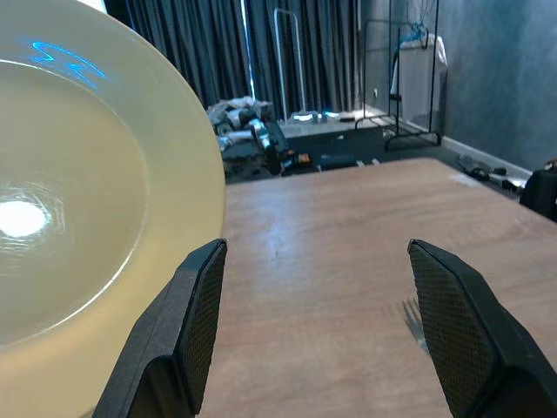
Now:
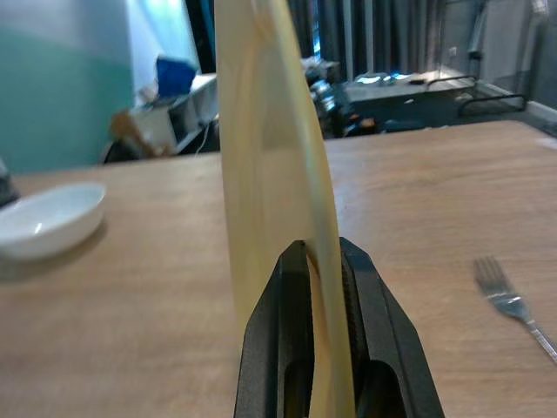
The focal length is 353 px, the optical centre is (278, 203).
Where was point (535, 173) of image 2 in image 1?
[451, 208]
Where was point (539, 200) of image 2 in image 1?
[456, 235]
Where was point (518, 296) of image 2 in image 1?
hidden
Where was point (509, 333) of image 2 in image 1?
hidden
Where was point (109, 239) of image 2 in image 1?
hidden
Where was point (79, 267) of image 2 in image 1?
out of view
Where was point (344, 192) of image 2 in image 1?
[276, 236]
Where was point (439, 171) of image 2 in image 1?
[367, 209]
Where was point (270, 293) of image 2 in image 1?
on the gripper
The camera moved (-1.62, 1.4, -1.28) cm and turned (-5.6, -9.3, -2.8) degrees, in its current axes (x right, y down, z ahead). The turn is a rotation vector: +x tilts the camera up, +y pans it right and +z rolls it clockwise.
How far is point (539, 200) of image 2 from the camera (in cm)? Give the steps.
Match in image 1: (456, 235)
Lens distortion: small
With the camera's turn undone = (456, 235) rotated by (5.6, 9.3, 2.8) degrees = (533, 213)
Disparity in y = 213 - 200 = 13 px
Pixels from centre = 213 - 203 = 10 px
Depth = (focal length · move down - pixels from centre · move ahead) / disparity = (353 · 1.4 - 10 · (-1.28)) / 13 = (494.2 - (-12.8)) / 13 = 507 / 13 = 39.0 cm
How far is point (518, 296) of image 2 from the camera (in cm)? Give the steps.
Match in image 1: hidden, so can't triangulate
Depth ≈ 26.2 cm
